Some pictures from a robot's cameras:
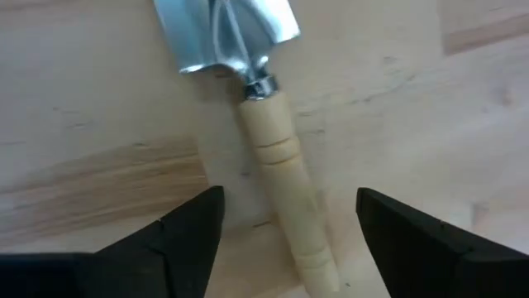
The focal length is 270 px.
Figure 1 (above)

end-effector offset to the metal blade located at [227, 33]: 3 cm left; 6 cm up; 1 cm forward
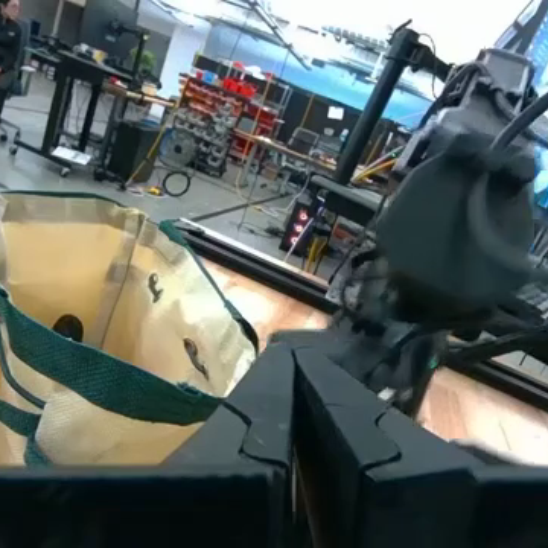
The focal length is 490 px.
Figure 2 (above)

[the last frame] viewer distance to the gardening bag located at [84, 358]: 17 cm
